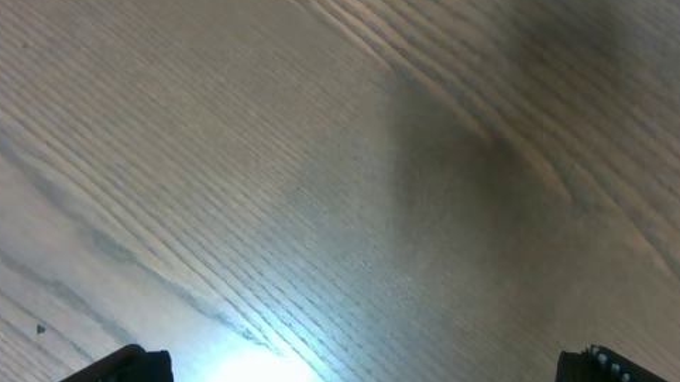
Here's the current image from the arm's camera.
### How far is point 663,33 to point 213,71?
A: 16 centimetres
B: 28 centimetres
B: 28 centimetres

### How far does the camera sit from point 31,68?
A: 15 centimetres
B: 7 centimetres
C: 31 centimetres
D: 67 centimetres
C: 31 centimetres

### Point 404,267 — depth?
A: 41 centimetres
B: 28 centimetres
C: 19 centimetres
B: 28 centimetres

### How far away does point 525,181 sit from the point where this was shot?
A: 42 centimetres
B: 28 centimetres
B: 28 centimetres

### What is the true 3D distance from point 597,79 to point 525,181?
A: 8 centimetres
B: 3 centimetres
C: 5 centimetres
A: 8 centimetres

